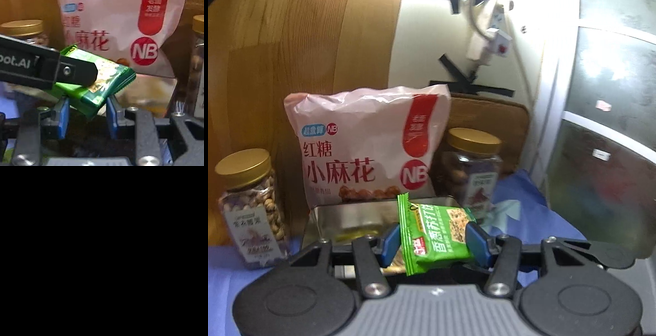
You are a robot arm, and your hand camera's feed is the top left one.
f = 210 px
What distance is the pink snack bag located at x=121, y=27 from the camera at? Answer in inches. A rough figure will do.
12 inches
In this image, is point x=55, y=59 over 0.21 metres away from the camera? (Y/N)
N
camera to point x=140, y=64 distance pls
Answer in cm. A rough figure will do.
31 centimetres
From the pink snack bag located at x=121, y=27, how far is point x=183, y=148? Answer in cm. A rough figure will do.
27 centimetres
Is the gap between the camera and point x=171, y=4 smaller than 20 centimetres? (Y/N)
N
